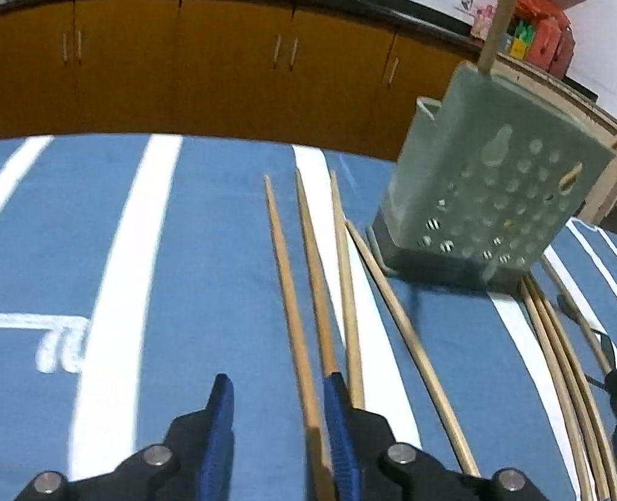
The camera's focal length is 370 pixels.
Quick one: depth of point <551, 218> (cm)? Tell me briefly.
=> It's 22.1 centimetres away.
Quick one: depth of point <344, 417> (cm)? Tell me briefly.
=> It's 9.2 centimetres away.
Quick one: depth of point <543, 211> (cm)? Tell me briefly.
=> It's 21.5 centimetres away.
